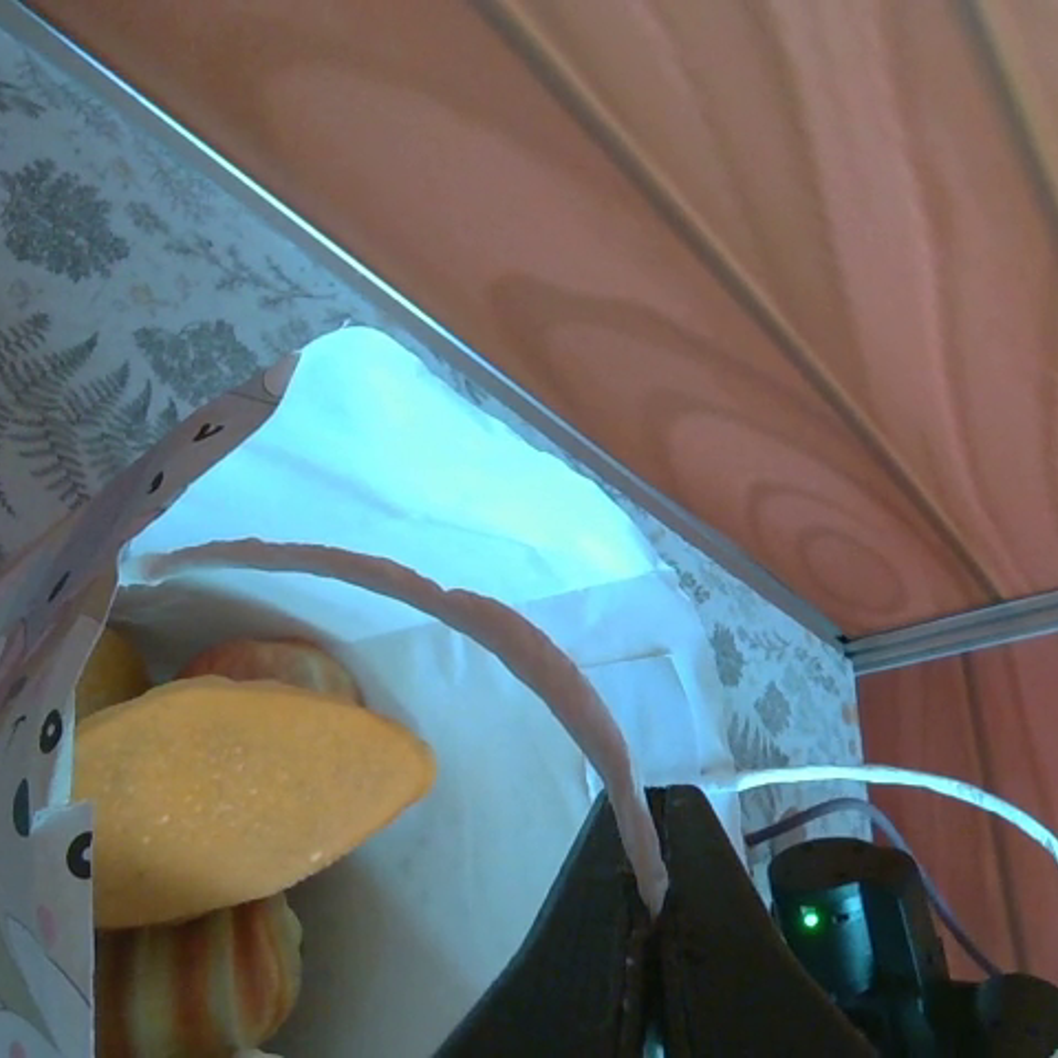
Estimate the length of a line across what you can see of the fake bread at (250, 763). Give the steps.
Actual span ≈ 6.2 cm
Endpoints: (237, 684), (273, 892)
Apparent span = √((273 − 237)² + (892 − 684)²) = 211 px
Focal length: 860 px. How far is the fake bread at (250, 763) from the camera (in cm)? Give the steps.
Distance from the camera = focal length × actual span / apparent span = 860 × 6.2 / 211 = 25.3 cm
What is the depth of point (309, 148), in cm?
52.2
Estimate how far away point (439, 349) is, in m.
0.61
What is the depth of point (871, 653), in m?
1.09
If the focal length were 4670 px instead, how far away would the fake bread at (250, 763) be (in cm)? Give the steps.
Distance from the camera = focal length × actual span / apparent span = 4670 × 6.2 / 211 = 137.2 cm
